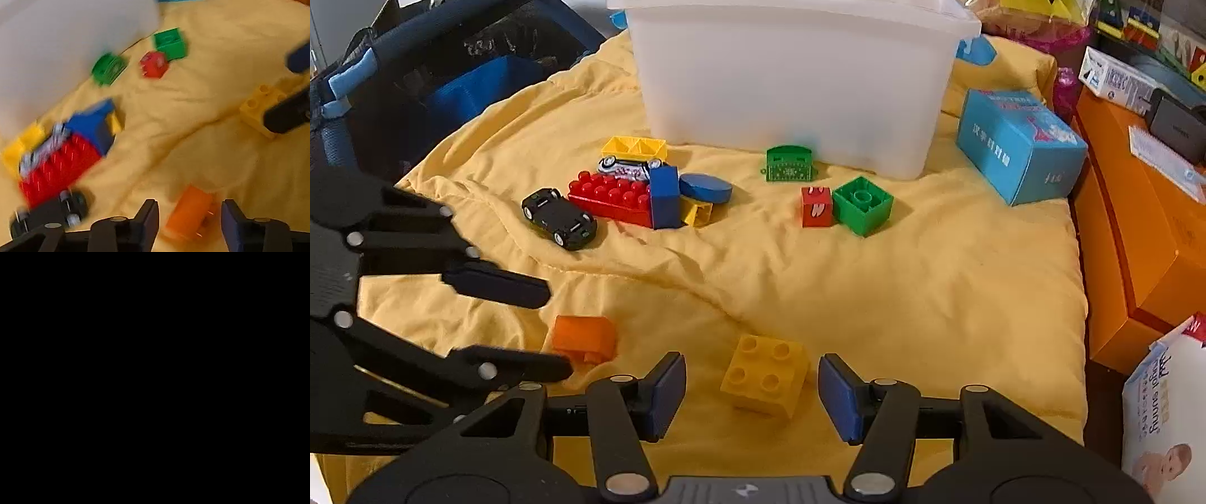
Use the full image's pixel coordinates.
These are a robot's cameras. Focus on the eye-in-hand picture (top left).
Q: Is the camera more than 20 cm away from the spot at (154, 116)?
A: Yep.
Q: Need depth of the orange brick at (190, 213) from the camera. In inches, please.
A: ~7.0 in.
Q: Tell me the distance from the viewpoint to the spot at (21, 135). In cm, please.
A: ~27.1 cm.
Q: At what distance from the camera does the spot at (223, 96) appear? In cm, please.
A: ~25.3 cm.
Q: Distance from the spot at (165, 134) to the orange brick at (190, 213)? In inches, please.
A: ~3.1 in.
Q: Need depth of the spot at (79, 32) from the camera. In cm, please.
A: ~29.4 cm.
